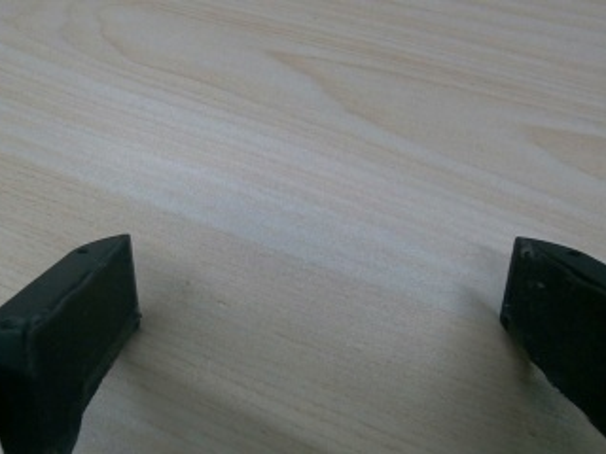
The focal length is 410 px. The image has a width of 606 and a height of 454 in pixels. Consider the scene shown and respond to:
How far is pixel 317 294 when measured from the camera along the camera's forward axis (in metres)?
0.10

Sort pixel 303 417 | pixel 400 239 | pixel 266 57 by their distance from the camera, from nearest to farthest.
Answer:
pixel 303 417 → pixel 400 239 → pixel 266 57

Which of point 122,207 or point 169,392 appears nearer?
point 169,392

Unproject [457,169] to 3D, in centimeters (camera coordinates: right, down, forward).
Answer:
(4.5, -1.7, 12.3)

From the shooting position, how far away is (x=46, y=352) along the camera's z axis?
55mm

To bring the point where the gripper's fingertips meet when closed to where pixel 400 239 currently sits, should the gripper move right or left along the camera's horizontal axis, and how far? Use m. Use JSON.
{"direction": "right", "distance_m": 0.023}

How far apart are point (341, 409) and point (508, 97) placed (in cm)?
11.2

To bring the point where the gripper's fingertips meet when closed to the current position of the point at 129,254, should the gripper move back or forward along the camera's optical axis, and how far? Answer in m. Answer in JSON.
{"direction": "back", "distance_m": 0.033}

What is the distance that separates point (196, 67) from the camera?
5.49 inches

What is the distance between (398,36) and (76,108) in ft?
0.37

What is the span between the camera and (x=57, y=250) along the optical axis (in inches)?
4.16

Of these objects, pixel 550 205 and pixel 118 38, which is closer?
pixel 550 205

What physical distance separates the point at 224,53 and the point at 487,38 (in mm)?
95

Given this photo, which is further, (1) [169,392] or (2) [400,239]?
(2) [400,239]

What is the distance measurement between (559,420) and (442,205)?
57 mm

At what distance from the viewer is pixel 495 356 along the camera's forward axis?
0.323 ft

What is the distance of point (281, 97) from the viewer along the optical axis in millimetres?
134

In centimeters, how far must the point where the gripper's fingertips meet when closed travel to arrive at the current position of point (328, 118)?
4.5

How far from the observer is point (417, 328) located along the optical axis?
101 mm

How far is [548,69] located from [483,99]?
0.03 metres

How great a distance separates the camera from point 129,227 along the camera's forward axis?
11.0 centimetres

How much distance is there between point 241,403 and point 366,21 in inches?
5.38

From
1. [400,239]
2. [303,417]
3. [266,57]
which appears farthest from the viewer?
[266,57]

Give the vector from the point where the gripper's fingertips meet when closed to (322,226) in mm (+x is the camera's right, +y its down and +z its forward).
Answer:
(2, -7, 0)

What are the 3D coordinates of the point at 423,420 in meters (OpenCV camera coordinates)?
(0.026, 0.042, 0.091)

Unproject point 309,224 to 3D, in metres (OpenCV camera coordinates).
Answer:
(0.002, -0.001, 0.113)

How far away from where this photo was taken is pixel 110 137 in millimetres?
124
